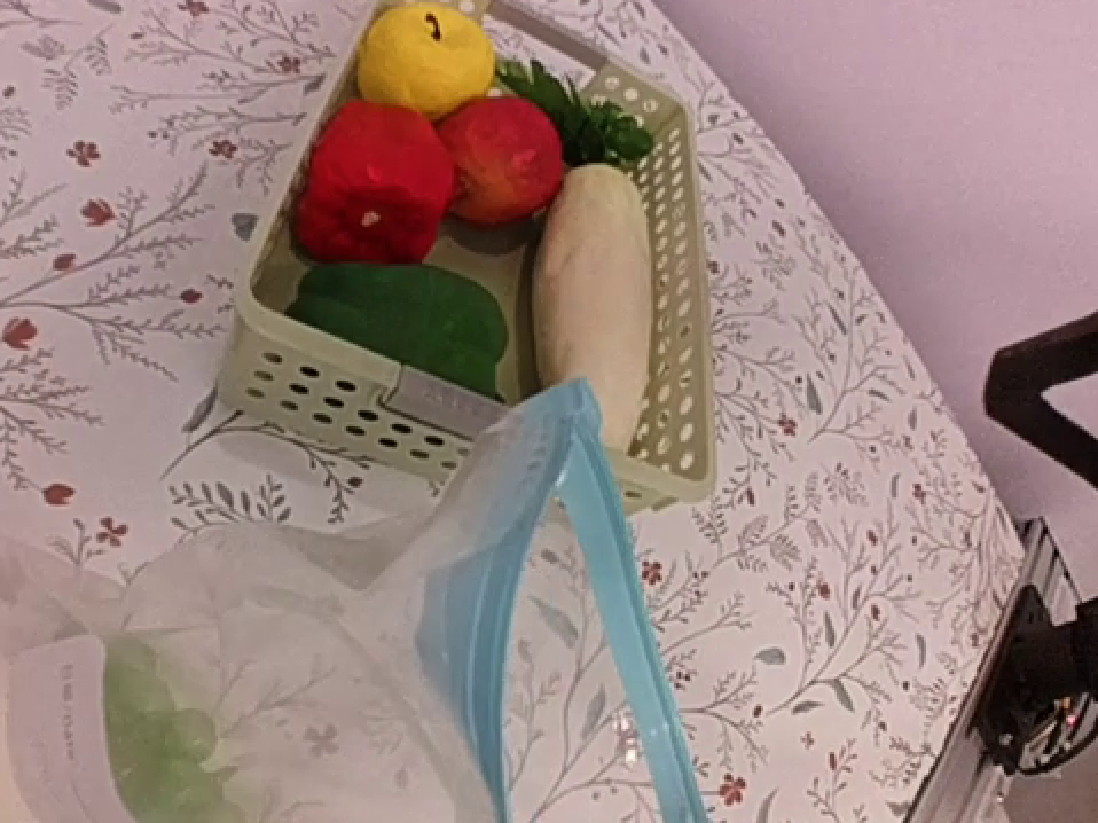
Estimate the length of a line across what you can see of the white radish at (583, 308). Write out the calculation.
Actual size ≈ 6.0 cm
Opposite edges: (532, 308), (652, 308)
Size in pixels = 652 − 532 = 120 px
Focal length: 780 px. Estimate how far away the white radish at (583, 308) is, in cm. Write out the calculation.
Distance from the camera = focal length × actual size / size in pixels = 780 × 6.0 / 120 = 39.0 cm
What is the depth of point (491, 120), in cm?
37.8
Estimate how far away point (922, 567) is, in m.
0.537
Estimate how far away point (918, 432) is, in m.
0.610
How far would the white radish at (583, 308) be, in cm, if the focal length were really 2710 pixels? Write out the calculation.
Distance from the camera = focal length × actual size / size in pixels = 2710 × 6.0 / 120 = 135.5 cm
